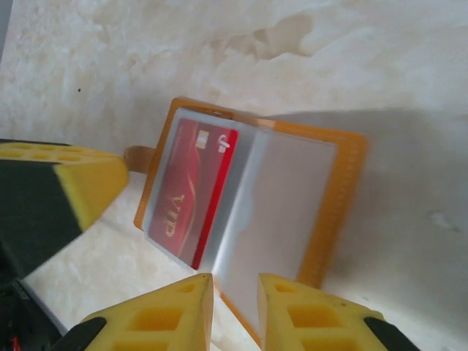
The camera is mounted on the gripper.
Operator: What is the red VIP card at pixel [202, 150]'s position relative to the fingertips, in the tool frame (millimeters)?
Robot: left 20 mm, then up 11 mm, then forward 99 mm
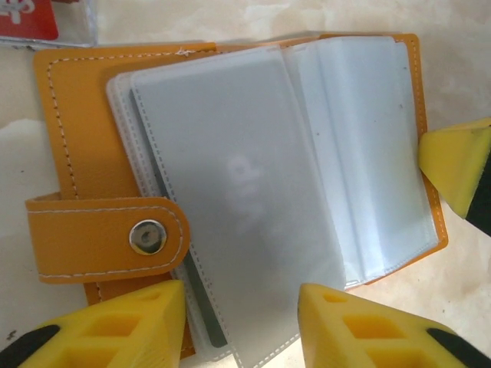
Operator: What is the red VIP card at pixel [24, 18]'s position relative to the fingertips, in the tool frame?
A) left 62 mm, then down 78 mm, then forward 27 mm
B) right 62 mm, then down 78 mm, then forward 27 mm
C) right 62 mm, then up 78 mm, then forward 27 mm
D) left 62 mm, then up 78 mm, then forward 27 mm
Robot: D) left 62 mm, then up 78 mm, then forward 27 mm
